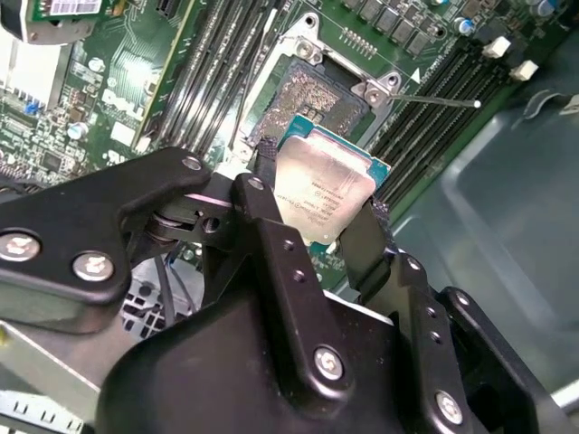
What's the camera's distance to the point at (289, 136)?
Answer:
13.8 cm
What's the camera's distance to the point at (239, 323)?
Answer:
6.9 cm
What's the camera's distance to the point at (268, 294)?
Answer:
7.4 cm
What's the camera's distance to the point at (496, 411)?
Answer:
8.7 cm
